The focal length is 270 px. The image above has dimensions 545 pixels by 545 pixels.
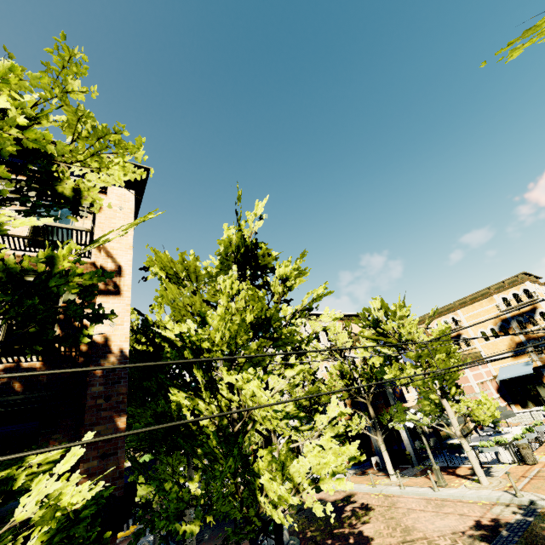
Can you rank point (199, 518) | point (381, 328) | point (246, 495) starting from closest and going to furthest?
1. point (199, 518)
2. point (246, 495)
3. point (381, 328)

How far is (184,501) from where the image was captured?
17.1ft

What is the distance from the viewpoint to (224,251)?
26.7 ft

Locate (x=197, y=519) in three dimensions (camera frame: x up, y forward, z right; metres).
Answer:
(-4.77, 5.26, -1.45)

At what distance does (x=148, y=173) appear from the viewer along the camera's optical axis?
10.4 meters

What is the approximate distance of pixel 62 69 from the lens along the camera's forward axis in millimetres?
3844

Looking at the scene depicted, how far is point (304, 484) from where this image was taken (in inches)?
246

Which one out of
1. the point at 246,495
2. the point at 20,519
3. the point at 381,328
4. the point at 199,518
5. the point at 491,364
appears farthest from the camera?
the point at 491,364

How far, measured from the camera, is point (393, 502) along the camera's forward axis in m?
14.0

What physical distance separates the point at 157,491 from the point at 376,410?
2088cm

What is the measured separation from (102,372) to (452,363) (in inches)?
624

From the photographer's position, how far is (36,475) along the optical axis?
356 centimetres

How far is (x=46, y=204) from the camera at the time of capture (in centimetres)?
407

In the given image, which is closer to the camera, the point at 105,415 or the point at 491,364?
the point at 105,415

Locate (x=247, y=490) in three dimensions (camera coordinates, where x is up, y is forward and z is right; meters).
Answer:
(-4.73, 5.93, -0.55)

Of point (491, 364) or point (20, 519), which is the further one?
point (491, 364)

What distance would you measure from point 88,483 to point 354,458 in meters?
6.40

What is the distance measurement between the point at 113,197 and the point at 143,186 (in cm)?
183

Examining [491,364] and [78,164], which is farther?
[491,364]

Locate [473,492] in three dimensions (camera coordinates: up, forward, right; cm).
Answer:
(-1018, 1260, 927)

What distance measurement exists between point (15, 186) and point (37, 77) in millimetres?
3532

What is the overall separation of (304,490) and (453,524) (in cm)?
907

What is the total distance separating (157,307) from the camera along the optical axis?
888cm
